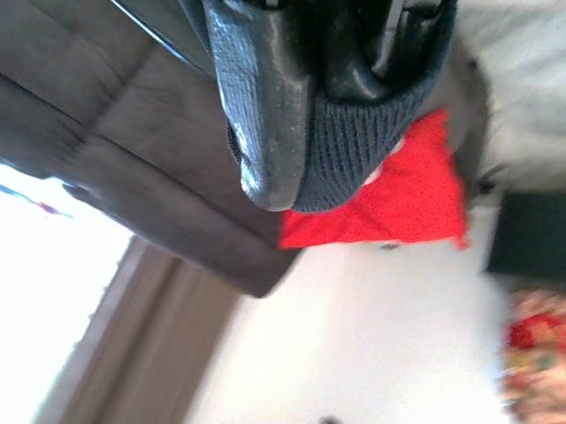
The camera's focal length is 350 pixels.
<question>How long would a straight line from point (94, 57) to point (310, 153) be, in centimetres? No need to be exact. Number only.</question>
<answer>98</answer>
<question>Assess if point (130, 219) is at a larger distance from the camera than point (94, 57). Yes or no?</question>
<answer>yes</answer>
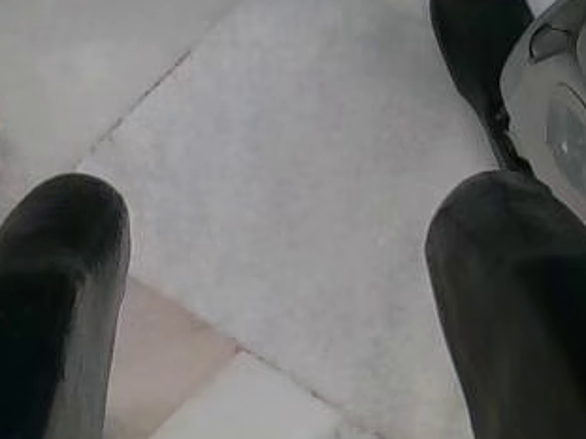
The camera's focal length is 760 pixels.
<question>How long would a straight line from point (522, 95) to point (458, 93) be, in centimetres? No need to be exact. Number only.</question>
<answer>18</answer>
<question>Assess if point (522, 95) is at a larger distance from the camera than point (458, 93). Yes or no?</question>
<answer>no</answer>
